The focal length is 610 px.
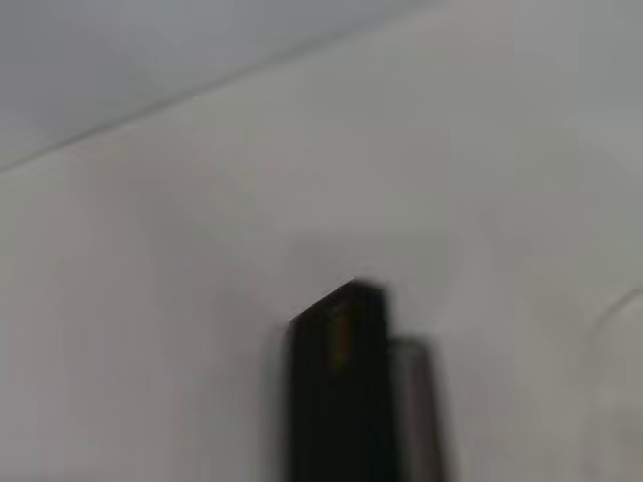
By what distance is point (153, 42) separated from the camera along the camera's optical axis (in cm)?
36.7

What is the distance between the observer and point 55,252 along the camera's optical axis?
0.342 meters

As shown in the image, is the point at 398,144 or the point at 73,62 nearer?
the point at 73,62

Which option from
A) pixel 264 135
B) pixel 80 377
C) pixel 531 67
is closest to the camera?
pixel 80 377

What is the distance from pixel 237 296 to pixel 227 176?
0.086 meters

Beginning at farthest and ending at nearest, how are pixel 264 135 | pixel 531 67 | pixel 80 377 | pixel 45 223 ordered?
pixel 531 67
pixel 264 135
pixel 45 223
pixel 80 377

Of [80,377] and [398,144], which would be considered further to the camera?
[398,144]

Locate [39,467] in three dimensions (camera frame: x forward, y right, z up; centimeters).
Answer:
(28.3, -12.6, -10.3)

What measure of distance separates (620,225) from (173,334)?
29.8 centimetres

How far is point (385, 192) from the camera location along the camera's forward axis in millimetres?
398

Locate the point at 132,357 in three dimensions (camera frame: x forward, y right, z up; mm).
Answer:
(316, -94, -59)

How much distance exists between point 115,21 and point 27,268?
14.4cm

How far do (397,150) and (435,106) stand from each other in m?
0.057

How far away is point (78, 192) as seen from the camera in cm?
36.5

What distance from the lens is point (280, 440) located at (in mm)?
304

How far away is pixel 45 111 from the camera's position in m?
0.364

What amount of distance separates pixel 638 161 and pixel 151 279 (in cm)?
35.5

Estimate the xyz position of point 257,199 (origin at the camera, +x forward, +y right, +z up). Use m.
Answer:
(0.380, -0.035, 0.028)

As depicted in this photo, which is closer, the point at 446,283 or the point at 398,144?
the point at 446,283

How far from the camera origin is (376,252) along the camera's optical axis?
371mm

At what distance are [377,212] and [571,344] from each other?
0.138 metres

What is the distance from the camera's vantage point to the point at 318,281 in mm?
355

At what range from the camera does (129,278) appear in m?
0.339
